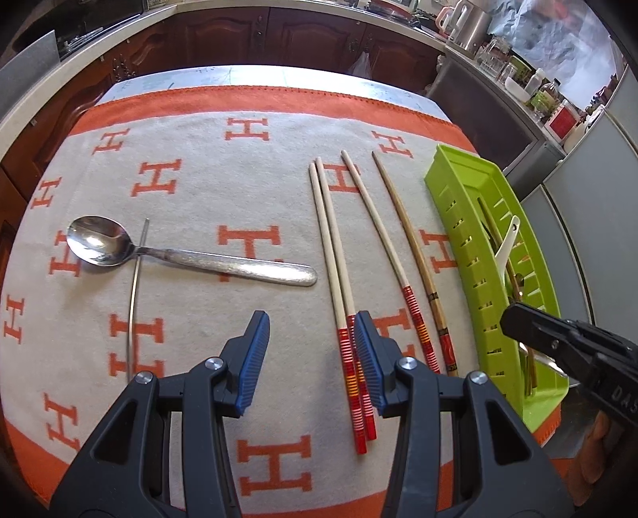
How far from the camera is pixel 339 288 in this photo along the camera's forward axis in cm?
16.8

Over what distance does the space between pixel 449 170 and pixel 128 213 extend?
0.976 feet

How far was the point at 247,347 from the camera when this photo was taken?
8.9 cm

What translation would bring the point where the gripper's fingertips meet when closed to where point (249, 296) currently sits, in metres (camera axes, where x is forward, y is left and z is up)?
(0.026, 0.041, 0.005)

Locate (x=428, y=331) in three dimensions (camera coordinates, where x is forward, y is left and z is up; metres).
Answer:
(0.169, -0.091, -0.063)

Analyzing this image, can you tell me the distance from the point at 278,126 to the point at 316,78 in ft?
0.59

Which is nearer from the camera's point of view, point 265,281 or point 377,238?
point 265,281

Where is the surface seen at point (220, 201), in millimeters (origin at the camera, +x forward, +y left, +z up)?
(186, 74, 40)

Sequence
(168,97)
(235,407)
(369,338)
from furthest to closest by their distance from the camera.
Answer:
(168,97), (369,338), (235,407)

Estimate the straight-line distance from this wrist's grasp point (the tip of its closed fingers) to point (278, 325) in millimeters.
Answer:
33

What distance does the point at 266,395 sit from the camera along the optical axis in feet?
0.42

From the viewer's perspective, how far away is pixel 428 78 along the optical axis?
81.3 cm

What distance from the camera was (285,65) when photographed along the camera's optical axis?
2.462 ft

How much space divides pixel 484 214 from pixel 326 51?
34.34 inches

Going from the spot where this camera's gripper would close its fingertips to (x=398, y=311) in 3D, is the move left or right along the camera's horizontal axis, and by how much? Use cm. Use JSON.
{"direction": "right", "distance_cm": 6.5}

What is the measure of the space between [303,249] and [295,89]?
0.26 meters

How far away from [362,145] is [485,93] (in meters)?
0.74

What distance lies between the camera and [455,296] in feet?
0.62

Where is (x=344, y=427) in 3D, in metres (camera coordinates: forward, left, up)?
(0.127, -0.021, -0.113)

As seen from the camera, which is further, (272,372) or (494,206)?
(494,206)

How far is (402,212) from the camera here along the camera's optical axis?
213 millimetres

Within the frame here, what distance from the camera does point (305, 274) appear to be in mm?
170

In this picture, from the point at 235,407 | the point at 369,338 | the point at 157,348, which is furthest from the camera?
the point at 157,348

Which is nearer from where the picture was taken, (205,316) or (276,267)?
(205,316)

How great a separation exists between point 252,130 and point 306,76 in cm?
19.9

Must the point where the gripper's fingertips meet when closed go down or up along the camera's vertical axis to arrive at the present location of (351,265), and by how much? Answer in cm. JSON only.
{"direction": "up", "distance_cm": 2.4}

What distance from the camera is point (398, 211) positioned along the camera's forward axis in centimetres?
21.6
